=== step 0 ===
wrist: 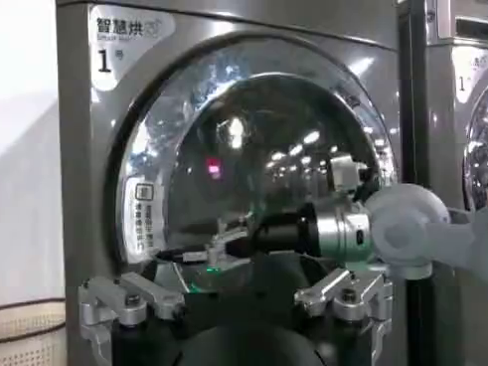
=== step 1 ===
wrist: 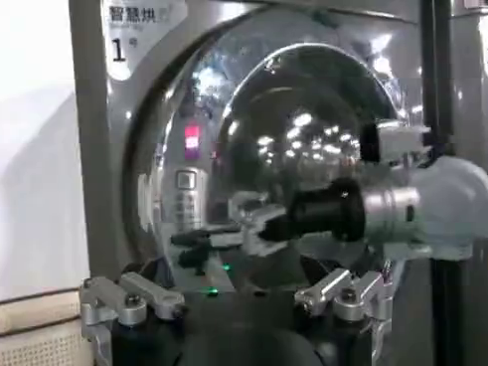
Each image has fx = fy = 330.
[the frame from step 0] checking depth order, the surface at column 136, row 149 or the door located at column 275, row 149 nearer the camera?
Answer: the surface at column 136, row 149
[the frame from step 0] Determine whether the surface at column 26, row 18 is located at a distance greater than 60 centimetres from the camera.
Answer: yes
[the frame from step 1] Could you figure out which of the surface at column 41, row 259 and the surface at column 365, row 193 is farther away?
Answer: the surface at column 41, row 259
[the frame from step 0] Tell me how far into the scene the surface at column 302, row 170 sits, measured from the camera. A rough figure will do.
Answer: 63 centimetres
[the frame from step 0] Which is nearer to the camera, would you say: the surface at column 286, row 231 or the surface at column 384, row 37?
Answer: the surface at column 286, row 231
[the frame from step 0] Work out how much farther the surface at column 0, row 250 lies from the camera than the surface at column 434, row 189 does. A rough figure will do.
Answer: 21 centimetres
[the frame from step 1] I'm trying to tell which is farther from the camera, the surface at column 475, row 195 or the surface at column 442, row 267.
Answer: the surface at column 442, row 267
